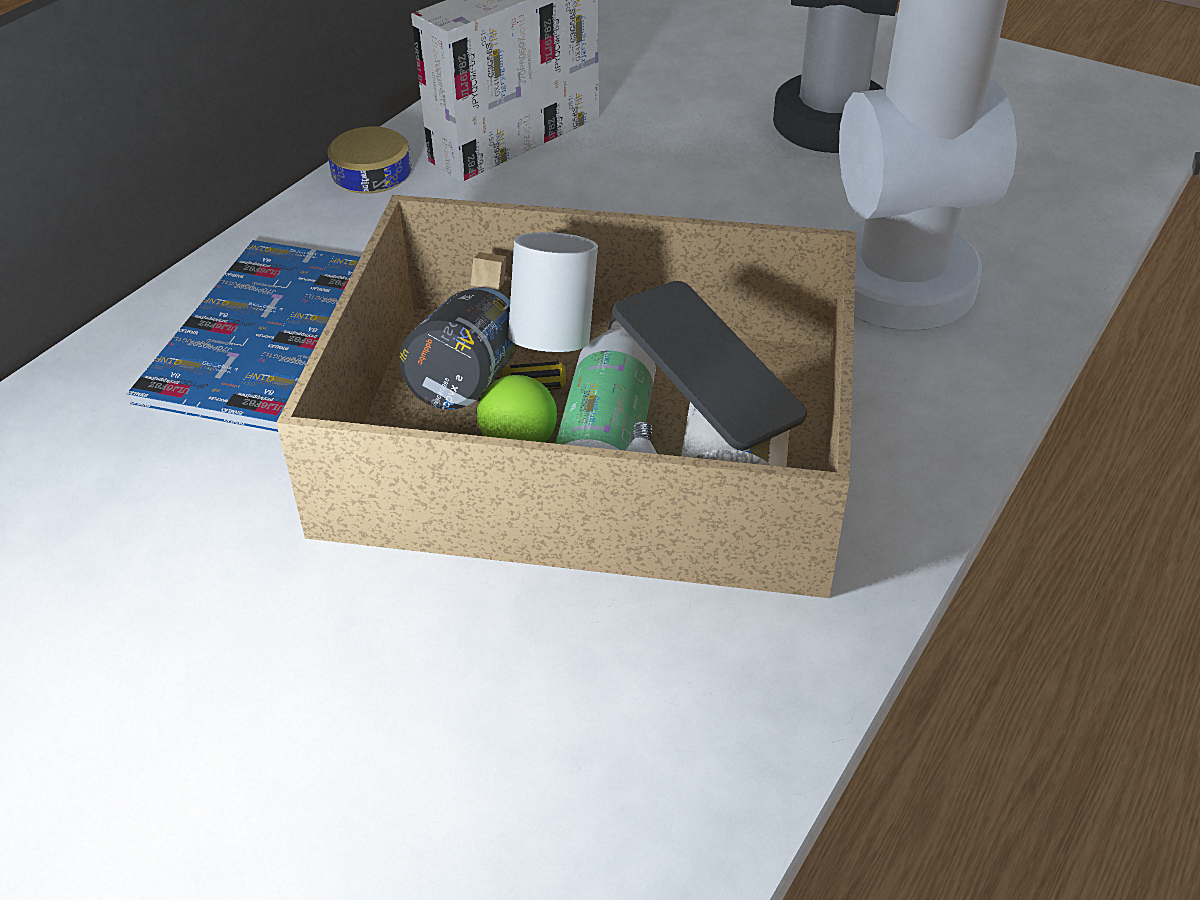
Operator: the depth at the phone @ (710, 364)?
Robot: Approx. 97.5 centimeters
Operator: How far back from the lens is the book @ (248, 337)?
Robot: Approx. 115.4 centimeters
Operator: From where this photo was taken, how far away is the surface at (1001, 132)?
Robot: Approx. 107.2 centimeters
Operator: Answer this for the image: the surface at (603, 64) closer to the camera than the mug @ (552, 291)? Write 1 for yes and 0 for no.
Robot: 0
